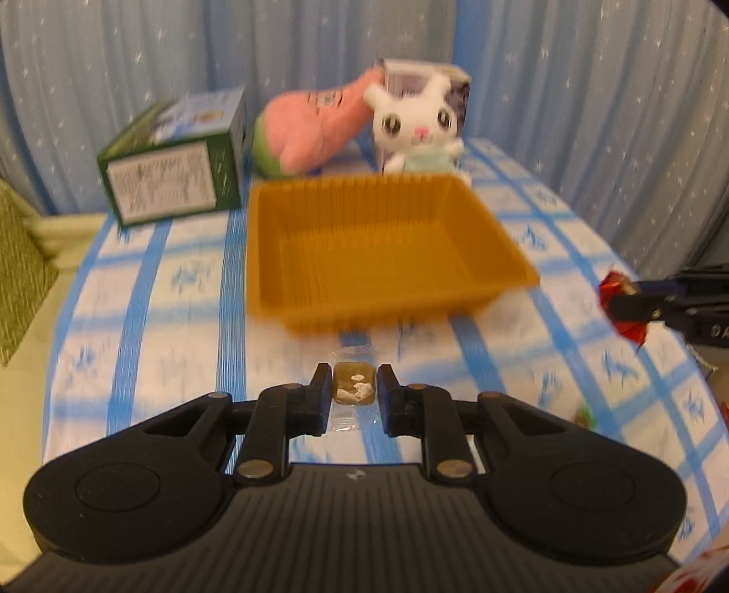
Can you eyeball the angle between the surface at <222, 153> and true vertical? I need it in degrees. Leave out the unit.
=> 4
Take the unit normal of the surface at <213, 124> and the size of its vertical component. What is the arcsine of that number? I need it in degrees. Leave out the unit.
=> 88
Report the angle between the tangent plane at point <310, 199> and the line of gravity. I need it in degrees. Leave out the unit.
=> 16
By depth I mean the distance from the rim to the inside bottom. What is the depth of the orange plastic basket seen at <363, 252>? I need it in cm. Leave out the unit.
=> 6.7
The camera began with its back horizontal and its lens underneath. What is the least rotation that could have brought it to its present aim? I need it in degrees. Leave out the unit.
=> 41
